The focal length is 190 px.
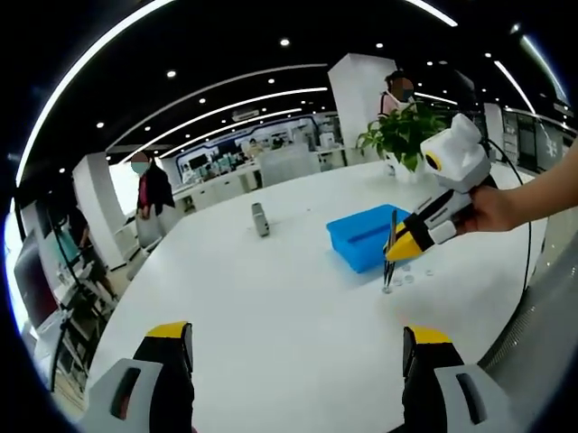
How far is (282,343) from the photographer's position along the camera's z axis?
0.23m

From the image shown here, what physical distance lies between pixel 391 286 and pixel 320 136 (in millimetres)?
3533

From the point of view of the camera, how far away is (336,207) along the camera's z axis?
0.59m

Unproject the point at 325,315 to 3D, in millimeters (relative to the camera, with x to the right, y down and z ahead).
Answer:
(38, 119, 257)

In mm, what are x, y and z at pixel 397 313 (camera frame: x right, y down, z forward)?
(137, 111, 223)

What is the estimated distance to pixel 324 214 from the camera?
22.50 inches

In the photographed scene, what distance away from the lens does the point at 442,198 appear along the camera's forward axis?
19.1 centimetres

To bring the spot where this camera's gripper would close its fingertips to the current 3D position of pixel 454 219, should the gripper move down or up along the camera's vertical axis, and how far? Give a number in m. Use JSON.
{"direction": "up", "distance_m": 0.074}

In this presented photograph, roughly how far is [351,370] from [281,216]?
52.4 cm

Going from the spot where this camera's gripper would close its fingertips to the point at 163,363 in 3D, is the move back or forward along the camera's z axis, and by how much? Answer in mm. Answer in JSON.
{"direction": "back", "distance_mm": 63}

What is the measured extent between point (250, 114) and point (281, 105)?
35.58 inches

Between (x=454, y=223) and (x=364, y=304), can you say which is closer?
(x=454, y=223)

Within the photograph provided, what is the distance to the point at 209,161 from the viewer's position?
459.8cm

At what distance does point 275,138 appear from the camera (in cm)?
498.6

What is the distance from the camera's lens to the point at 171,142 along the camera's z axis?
14.325ft

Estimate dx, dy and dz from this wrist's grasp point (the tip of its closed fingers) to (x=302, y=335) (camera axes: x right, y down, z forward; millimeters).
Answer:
(2, 81, 119)

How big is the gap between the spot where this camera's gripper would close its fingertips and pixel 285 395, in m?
0.14

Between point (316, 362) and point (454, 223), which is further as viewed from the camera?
point (316, 362)

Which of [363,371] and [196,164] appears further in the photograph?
[196,164]

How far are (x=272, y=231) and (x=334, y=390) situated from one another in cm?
45.0

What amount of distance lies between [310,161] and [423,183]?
1291 millimetres

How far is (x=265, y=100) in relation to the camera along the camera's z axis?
4.22m

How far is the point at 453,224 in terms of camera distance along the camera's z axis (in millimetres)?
160

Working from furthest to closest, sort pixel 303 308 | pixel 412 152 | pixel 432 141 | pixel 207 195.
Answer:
pixel 207 195 > pixel 412 152 > pixel 303 308 > pixel 432 141

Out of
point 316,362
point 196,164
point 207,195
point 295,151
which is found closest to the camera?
point 316,362

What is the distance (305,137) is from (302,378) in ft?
11.24

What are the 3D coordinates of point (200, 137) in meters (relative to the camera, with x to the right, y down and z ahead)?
(-2.857, -2.786, 4.499)
